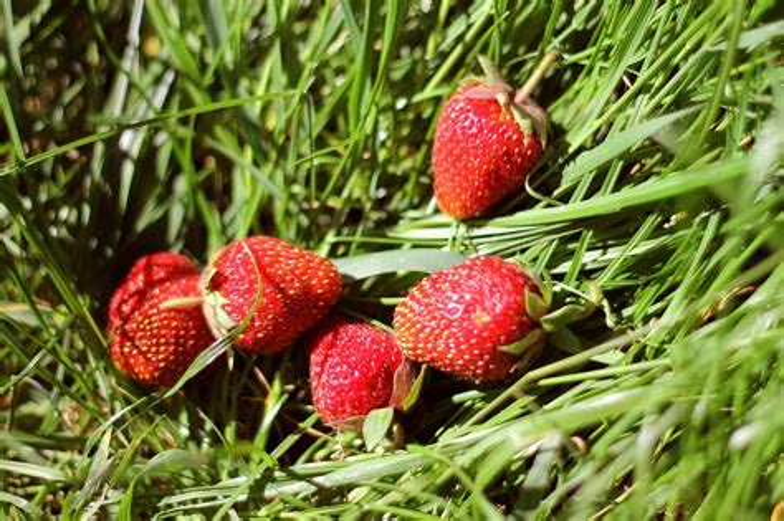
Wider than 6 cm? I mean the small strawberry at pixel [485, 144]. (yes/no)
No
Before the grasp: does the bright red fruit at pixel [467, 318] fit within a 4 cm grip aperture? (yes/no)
Yes
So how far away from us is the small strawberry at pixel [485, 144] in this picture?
31.8 cm
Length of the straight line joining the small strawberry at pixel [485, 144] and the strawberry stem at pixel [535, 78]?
2.0 cm
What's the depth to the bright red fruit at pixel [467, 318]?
30.7 cm
